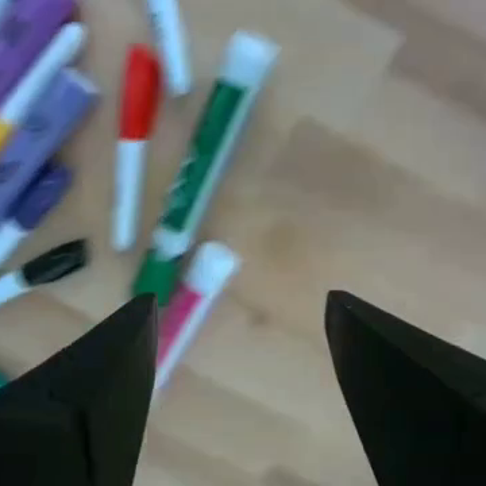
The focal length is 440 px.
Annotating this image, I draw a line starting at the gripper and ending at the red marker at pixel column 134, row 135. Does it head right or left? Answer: left
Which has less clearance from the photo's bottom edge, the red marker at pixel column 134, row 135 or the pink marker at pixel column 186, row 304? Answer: the pink marker
